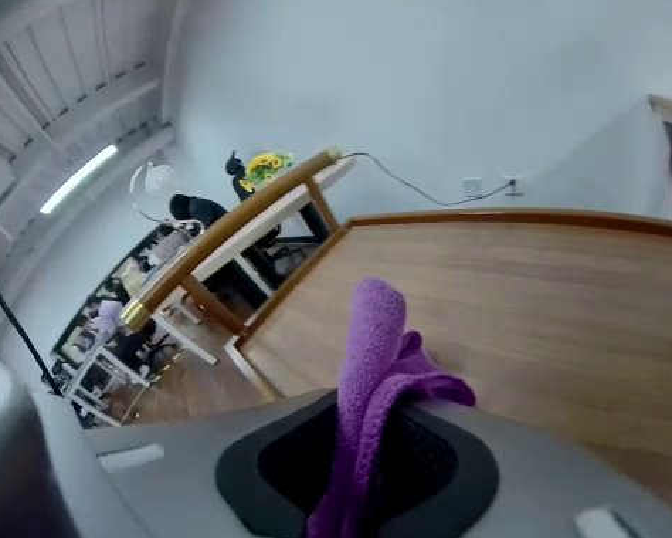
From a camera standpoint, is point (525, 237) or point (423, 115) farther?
point (423, 115)

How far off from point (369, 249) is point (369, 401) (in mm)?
227

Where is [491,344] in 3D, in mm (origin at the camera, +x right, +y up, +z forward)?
(105, -51, 117)

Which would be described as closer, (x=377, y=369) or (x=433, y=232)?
(x=377, y=369)

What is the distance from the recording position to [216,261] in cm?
41.2

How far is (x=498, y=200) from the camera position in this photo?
78.1 centimetres

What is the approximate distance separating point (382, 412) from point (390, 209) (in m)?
1.305

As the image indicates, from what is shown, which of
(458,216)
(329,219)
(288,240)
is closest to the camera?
(458,216)

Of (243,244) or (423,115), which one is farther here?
(423,115)

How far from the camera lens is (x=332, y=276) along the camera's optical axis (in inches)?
10.99

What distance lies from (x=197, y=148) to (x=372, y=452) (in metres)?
3.690

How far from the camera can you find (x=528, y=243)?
15.5cm

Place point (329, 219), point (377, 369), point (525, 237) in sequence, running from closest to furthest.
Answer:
point (377, 369)
point (525, 237)
point (329, 219)

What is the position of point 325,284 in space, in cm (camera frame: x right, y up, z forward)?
(-1.4, -2.0, 27.3)

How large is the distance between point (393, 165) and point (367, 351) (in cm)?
116.7

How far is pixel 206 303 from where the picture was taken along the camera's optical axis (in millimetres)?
238

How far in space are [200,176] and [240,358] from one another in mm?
4205

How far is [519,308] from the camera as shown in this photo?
121 mm

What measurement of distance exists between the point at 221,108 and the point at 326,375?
2.403 m

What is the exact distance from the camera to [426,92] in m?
0.709

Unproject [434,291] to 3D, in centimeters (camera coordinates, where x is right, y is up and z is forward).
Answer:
(8.8, -2.0, 17.8)

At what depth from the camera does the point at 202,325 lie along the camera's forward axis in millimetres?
2047

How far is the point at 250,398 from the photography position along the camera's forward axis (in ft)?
3.690
